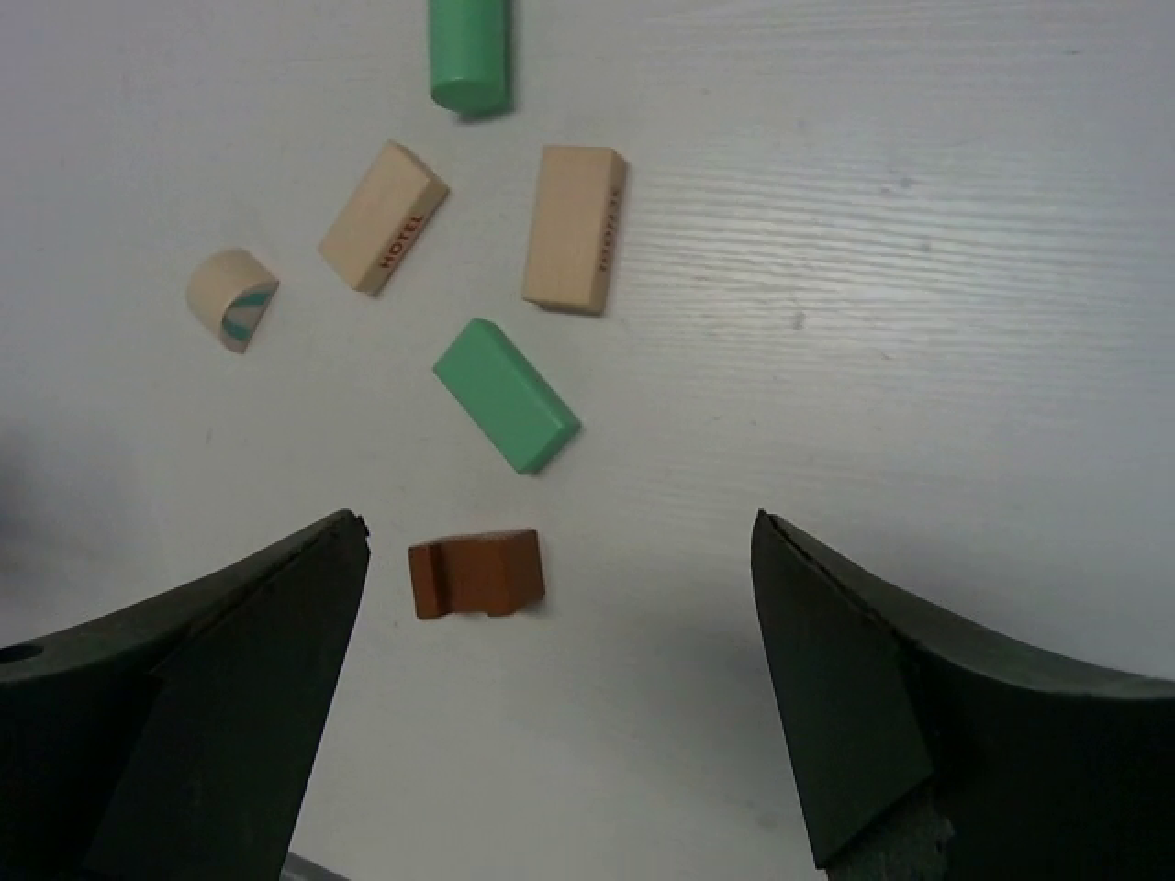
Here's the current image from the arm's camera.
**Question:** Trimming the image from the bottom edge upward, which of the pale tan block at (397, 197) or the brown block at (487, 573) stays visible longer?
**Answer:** the pale tan block

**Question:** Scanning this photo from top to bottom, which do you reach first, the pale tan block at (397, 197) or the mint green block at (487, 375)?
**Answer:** the pale tan block

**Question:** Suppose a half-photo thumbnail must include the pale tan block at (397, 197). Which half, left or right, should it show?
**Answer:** left

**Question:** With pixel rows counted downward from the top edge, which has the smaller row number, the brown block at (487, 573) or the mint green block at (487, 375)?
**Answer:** the mint green block

